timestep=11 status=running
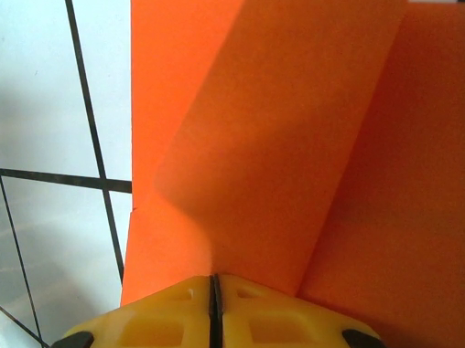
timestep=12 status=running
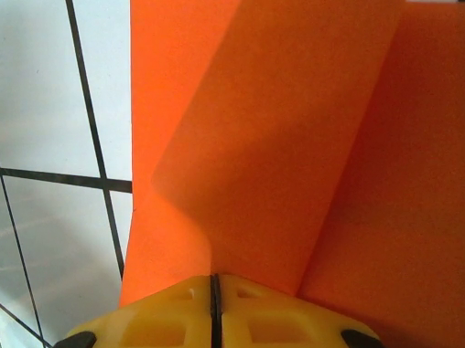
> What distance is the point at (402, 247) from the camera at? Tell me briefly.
I'd estimate 0.063 metres.
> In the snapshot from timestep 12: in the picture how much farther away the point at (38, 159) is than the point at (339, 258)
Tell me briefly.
It's 0.075 metres deeper.
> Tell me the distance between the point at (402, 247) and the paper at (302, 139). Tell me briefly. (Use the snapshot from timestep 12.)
I get 0.025 metres.
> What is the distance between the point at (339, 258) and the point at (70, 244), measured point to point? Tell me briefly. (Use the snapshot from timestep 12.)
Around 0.116 metres, point to point.
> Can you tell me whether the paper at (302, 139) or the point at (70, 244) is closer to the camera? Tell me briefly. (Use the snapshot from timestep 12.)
The paper at (302, 139) is closer.
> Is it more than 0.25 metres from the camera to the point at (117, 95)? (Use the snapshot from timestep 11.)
No.
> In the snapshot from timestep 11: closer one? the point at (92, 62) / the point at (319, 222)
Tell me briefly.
Should be the point at (319, 222).
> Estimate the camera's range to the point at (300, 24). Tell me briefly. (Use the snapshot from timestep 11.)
It's about 0.061 metres away.
